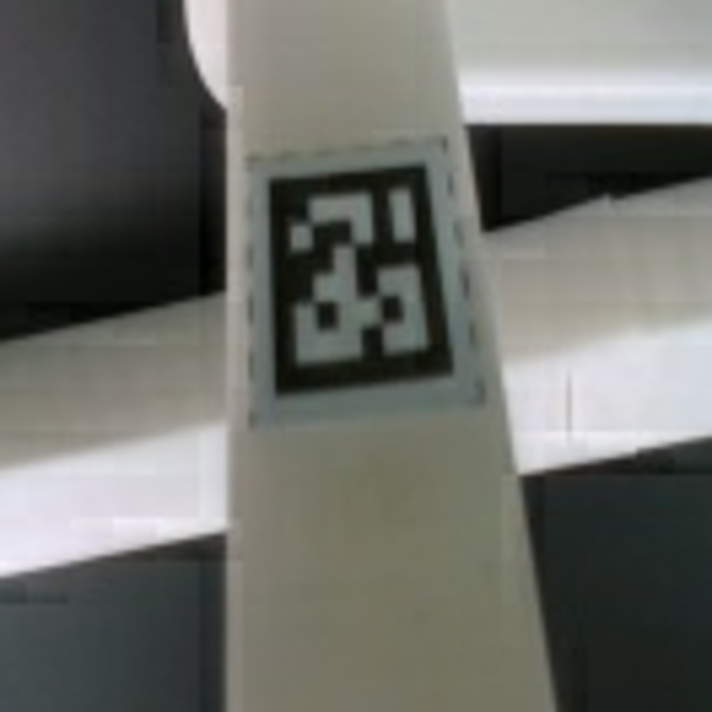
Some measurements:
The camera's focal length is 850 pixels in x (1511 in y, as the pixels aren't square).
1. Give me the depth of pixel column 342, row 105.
Maybe 4.5 in.
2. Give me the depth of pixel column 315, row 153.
Maybe 4.4 in.
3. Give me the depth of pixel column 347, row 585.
Maybe 3.4 in.
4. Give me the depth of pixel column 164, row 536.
Maybe 8.6 in.
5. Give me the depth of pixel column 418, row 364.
Maybe 3.8 in.
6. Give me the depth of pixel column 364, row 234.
Maybe 4.1 in.
